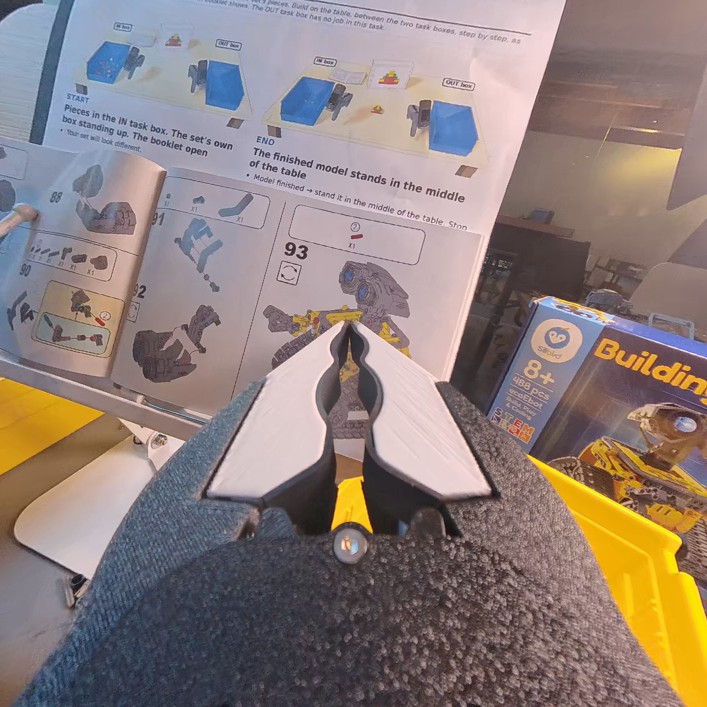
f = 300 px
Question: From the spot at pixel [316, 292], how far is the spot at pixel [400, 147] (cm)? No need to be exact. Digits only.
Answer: 9

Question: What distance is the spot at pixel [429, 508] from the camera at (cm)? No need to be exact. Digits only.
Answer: 6

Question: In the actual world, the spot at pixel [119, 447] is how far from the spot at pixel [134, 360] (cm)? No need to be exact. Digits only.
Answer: 23

